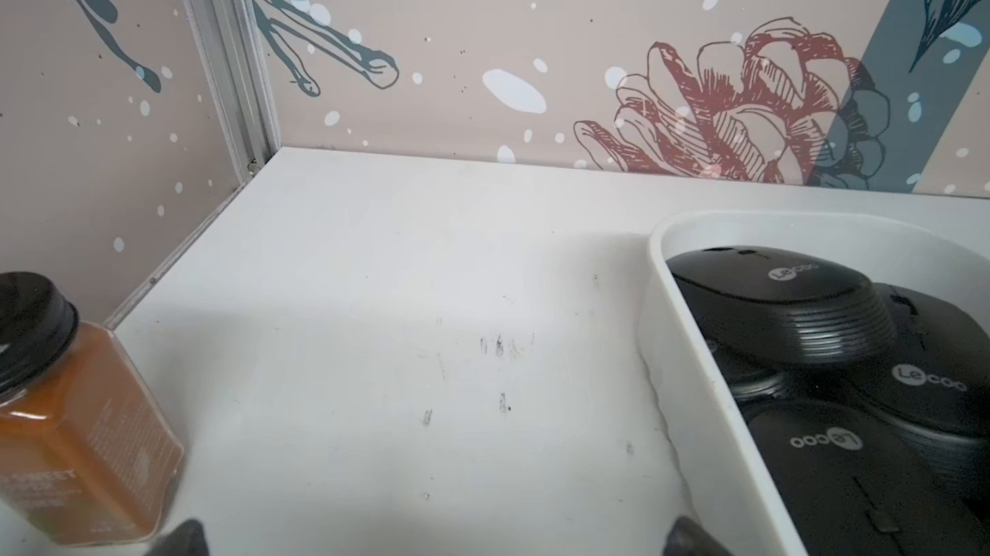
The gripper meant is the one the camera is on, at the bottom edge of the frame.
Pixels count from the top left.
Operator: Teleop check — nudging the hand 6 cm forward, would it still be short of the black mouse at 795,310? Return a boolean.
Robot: true
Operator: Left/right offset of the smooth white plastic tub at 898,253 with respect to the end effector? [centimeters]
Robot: right 24.5 cm
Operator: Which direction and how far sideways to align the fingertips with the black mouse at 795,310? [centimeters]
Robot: right 14.4 cm
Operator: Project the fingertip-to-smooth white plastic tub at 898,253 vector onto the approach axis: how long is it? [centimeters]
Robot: 15.7 cm
